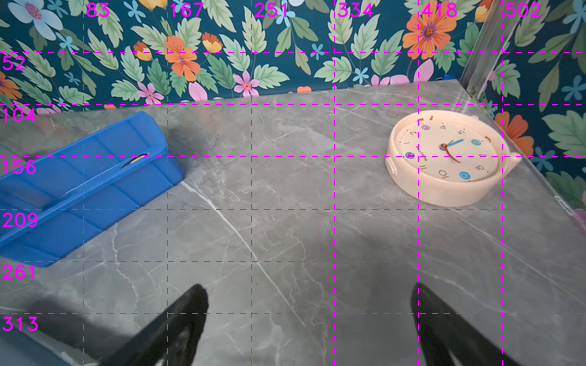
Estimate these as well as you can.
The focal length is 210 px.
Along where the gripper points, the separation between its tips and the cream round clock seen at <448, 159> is 0.156 m.
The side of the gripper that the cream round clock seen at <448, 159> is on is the right.
